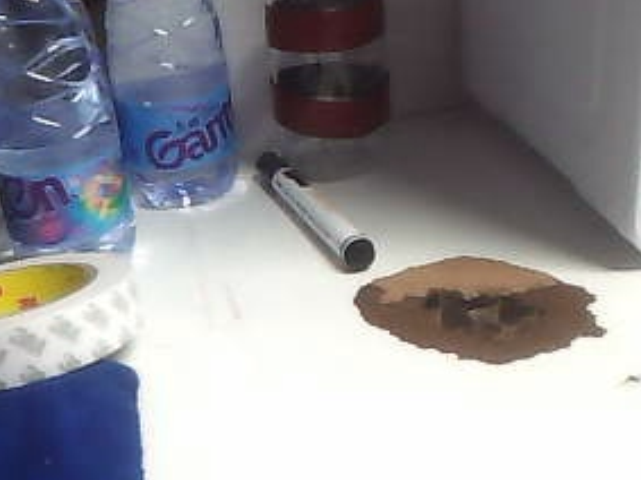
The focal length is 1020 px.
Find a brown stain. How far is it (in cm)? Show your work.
Position in the image: (472, 306)
Edge pixels: (360, 287), (603, 331)
Span in pixels = sqrt((603 - 360)^2 + (331 - 287)^2) = 247 px
Physical span: about 11.1 cm
Distance from the camera = focal length * physical span / span in pixels = 1020 * 11.1 / 247 = 45.8 cm
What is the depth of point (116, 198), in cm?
53.6
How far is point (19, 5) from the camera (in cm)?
49.6
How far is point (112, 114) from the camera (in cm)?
52.7
